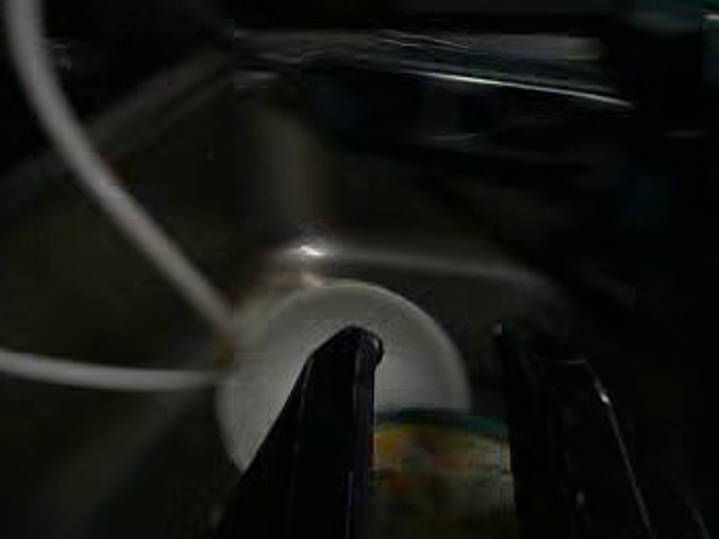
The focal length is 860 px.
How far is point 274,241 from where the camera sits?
28.05 inches

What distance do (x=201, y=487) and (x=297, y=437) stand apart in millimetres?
483

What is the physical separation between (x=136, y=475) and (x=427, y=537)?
0.20 meters

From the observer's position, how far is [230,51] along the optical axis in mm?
708

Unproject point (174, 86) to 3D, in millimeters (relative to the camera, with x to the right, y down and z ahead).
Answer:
(-140, -138, 631)

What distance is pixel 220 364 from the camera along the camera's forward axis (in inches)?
17.04

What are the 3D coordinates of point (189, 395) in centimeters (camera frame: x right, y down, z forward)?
(-12.0, 8.8, 60.6)

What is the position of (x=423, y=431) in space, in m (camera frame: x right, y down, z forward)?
(0.040, 0.102, 0.548)

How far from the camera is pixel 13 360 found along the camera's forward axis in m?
0.45

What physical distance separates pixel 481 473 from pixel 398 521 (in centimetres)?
6.0

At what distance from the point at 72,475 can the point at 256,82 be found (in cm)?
32.4

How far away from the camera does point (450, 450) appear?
21.03 inches

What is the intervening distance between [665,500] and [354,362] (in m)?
0.04

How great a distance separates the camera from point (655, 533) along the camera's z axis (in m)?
0.07

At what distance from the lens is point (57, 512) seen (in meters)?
0.52

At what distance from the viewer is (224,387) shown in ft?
1.81

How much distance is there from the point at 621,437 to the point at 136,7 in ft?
2.18

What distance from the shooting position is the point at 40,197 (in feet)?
1.69
